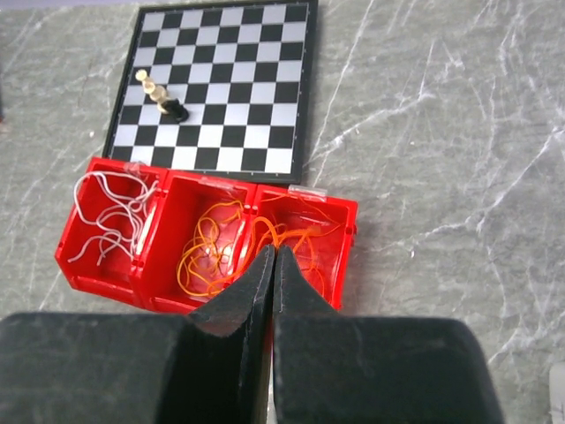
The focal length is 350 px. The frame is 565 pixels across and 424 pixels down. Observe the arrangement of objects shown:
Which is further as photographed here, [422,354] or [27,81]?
[27,81]

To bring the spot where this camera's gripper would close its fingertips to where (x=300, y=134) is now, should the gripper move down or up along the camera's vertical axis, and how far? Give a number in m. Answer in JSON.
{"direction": "up", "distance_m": 0.124}

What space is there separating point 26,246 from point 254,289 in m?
0.60

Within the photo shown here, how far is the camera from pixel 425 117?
0.48 meters

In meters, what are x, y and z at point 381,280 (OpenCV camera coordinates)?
(0.117, 0.088, 0.436)

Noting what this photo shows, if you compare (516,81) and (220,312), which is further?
(516,81)

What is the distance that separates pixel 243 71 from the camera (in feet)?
1.74

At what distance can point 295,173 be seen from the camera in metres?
0.47

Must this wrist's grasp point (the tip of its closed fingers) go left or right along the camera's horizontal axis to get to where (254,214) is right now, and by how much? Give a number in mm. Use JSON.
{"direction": "left", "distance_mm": 35}

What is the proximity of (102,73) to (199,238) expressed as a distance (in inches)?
14.45

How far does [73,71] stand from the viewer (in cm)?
62.1

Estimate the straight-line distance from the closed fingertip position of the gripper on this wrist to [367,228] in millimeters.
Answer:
325

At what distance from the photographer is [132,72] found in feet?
1.86

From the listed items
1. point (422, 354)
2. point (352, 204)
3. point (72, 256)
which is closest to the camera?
point (422, 354)

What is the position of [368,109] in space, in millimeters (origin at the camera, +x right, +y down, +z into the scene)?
(115, -146, 500)

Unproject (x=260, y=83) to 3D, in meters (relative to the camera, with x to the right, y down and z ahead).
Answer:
(-0.042, -0.190, 0.519)

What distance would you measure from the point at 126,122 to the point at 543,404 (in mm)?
659

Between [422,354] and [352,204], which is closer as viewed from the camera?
[422,354]

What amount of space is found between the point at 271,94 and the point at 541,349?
46.8cm

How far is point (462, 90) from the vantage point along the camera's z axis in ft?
1.58

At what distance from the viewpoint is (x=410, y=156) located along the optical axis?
0.47m

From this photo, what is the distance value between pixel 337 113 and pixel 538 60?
0.28 meters

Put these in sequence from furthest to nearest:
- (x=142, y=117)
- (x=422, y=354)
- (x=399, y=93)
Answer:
(x=142, y=117) > (x=399, y=93) > (x=422, y=354)

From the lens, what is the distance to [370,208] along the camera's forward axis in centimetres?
46.3

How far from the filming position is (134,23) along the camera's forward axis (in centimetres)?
62.4

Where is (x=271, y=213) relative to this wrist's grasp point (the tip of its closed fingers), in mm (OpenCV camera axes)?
(-17, -14, 294)
